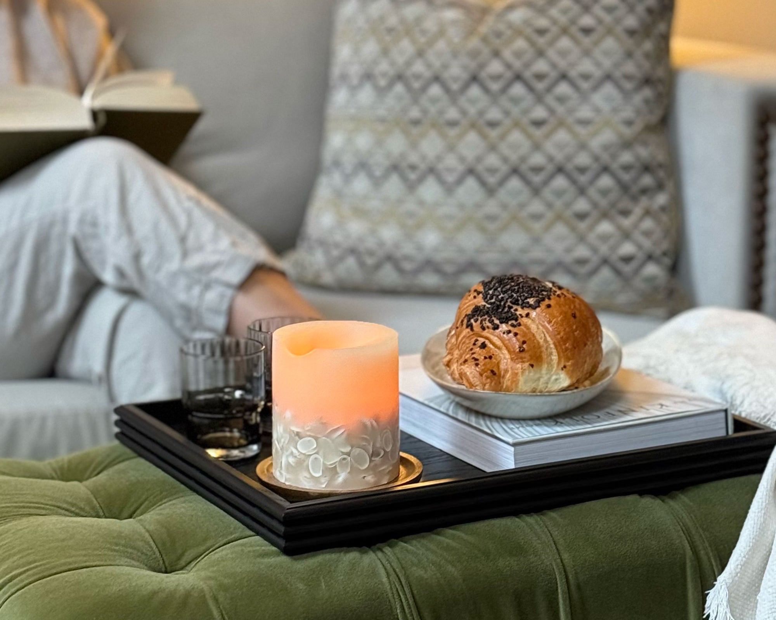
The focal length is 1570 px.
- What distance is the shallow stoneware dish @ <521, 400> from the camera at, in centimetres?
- 101.6cm
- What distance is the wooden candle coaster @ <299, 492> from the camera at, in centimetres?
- 96.4cm
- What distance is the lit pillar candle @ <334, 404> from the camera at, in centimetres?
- 96.2cm
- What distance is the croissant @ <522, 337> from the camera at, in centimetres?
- 101.6cm
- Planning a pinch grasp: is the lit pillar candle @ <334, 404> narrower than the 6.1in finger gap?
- yes
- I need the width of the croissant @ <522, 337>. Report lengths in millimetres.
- 99mm
